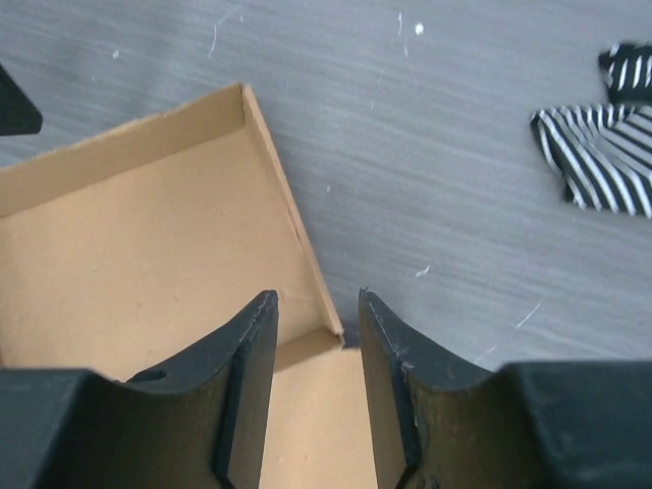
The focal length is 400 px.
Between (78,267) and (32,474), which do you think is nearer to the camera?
(32,474)

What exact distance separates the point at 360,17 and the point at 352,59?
0.040 meters

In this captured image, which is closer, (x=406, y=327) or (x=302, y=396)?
(x=406, y=327)

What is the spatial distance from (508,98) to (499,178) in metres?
0.072

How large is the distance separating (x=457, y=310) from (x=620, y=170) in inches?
6.41

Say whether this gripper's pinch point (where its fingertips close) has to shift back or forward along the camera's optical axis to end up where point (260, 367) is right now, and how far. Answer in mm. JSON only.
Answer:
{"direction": "back", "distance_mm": 41}

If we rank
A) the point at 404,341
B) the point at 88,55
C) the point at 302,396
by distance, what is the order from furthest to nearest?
the point at 88,55 > the point at 302,396 > the point at 404,341

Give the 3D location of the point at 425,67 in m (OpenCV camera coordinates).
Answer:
(0.090, -0.156, 0.341)

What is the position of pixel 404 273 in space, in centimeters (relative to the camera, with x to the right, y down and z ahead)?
(6.8, 2.0, 32.3)

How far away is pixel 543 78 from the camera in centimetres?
34.2

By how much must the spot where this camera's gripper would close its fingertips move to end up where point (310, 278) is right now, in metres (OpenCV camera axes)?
(-0.006, 0.006, 0.170)

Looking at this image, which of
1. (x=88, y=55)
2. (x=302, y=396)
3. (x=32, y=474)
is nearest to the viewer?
(x=32, y=474)

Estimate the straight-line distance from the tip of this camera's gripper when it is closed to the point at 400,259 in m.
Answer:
0.187

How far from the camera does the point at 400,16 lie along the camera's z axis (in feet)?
1.134

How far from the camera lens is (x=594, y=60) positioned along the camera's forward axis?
0.344m

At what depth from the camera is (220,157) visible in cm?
33.0

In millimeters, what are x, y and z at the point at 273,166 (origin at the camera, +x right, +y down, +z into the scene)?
(-33, -59, 286)

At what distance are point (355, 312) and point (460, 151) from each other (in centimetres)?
16.1

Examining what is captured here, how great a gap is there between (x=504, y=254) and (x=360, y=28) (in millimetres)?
228

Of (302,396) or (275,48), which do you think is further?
(275,48)

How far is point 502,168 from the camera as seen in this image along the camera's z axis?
33.3 cm

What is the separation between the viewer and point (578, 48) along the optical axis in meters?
0.345

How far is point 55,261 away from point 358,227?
9.65 inches

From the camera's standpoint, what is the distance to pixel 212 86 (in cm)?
33.7

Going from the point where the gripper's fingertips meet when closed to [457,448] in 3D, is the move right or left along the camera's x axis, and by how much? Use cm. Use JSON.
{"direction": "right", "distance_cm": 2.0}

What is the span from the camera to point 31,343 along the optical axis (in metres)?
0.311

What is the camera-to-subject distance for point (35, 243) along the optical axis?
1.049ft
